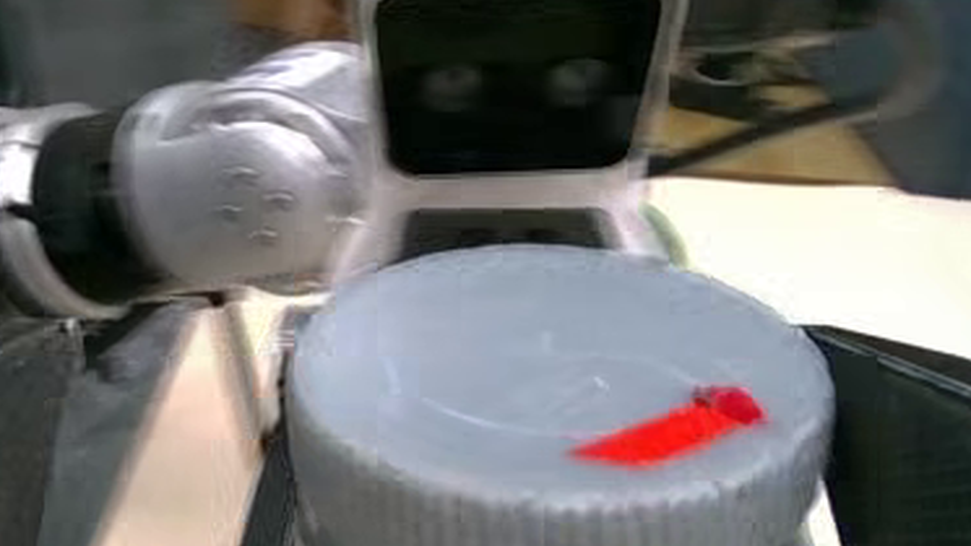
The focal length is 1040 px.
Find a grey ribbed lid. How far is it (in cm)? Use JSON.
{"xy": [456, 378], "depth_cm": 8.9}
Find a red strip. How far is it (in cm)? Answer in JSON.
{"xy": [722, 412], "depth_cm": 8.4}
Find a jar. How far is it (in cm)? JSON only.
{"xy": [560, 451], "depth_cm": 7.9}
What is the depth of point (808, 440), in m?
0.081
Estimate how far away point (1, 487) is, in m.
0.081
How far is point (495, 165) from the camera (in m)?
0.159
